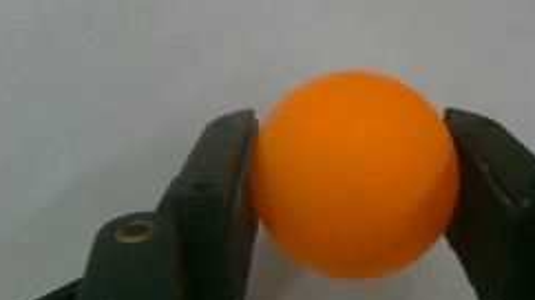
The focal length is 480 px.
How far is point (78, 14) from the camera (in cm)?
15.4
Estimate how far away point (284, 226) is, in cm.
7.4
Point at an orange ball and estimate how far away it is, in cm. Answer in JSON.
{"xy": [357, 162], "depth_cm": 6.7}
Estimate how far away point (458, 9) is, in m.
0.190
